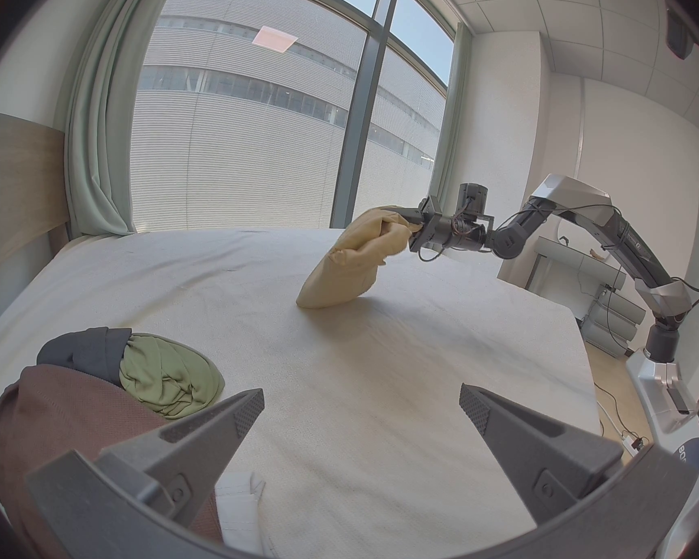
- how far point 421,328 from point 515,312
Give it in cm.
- Roughly 44.5 cm in a straight line.
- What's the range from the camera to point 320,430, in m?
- 0.198 m, roughly.
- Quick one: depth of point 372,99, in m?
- It's roughly 1.191 m from the lens.
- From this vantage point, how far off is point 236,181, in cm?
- The camera is 105.2 cm from point 236,181.
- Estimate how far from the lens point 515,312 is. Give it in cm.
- About 58.6 cm from the camera.
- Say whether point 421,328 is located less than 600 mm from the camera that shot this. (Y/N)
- Y
